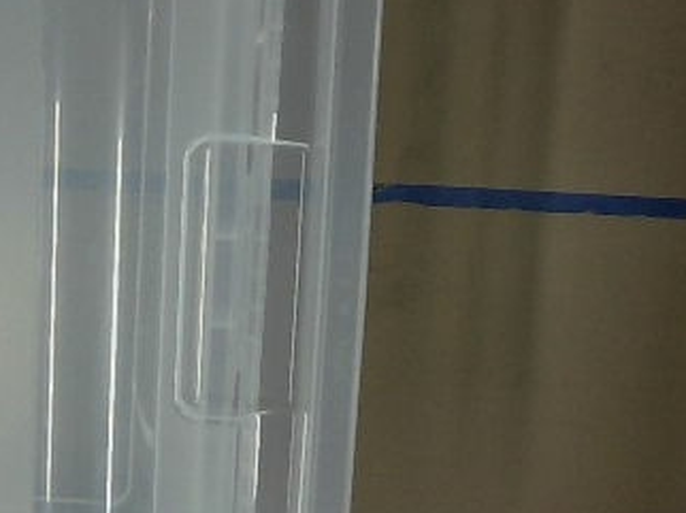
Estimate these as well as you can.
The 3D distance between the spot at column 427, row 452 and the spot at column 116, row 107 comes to 22.9 cm.
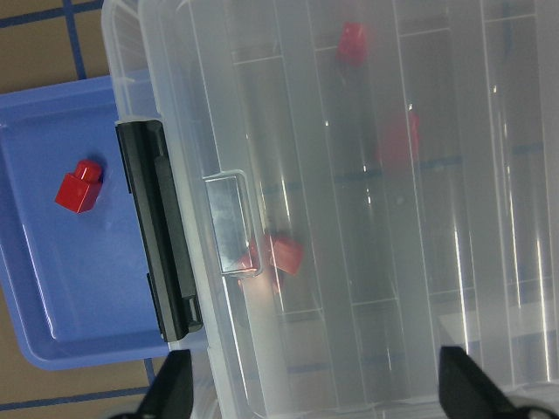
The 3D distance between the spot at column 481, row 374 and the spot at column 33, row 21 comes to 53.8 cm.
